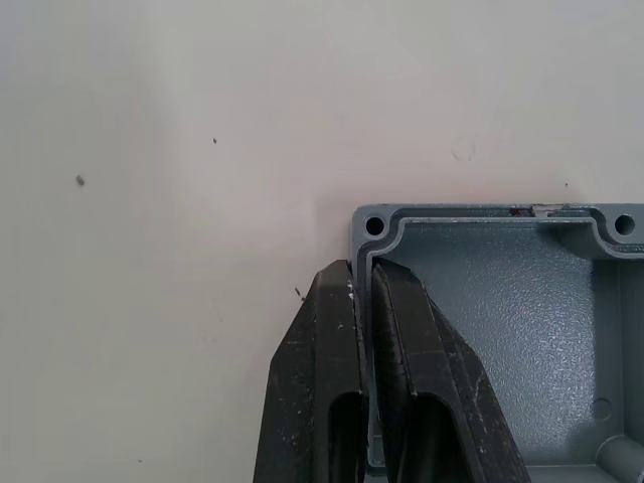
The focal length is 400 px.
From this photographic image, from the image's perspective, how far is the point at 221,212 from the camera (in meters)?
0.102

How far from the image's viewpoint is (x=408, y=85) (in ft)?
0.338

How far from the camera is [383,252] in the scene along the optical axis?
88mm

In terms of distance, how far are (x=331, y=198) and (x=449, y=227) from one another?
3.0 cm

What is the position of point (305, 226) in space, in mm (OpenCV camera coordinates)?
(-4, -3, 102)

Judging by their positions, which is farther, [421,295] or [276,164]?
[276,164]

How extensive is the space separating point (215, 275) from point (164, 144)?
0.120 ft

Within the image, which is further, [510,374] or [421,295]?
[510,374]

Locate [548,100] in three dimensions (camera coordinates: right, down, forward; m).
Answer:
(0.060, -0.037, 0.104)

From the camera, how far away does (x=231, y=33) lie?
0.101 m

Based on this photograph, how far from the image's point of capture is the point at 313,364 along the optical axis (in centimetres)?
6.3

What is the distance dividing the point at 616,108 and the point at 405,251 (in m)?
0.070

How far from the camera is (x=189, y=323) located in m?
0.102

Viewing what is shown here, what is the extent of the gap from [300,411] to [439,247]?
0.187 feet

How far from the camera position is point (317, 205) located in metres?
0.102

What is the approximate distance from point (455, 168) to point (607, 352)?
58mm

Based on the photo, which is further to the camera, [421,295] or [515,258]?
[515,258]

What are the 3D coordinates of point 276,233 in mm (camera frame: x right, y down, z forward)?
(-12, -1, 102)

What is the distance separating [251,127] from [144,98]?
0.029 meters

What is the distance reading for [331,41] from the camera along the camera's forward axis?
0.335 ft

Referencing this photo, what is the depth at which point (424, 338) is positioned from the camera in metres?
0.066
